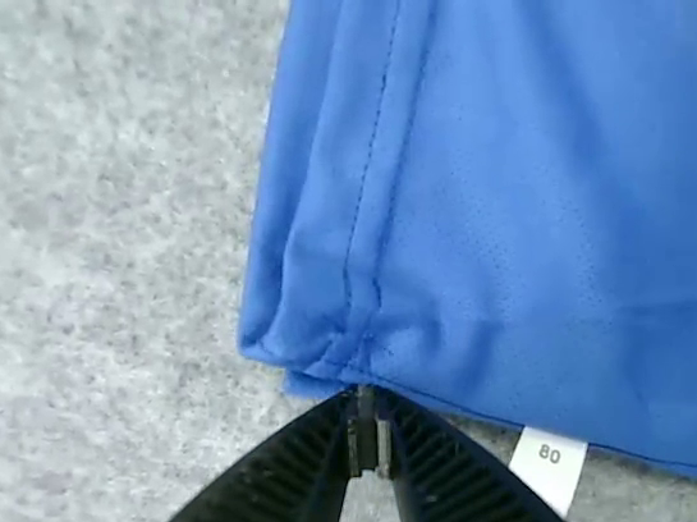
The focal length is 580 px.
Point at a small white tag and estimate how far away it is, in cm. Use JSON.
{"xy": [546, 459], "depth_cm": 13.5}
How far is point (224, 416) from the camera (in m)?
0.136
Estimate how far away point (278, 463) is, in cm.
10.2
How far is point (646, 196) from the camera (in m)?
0.127
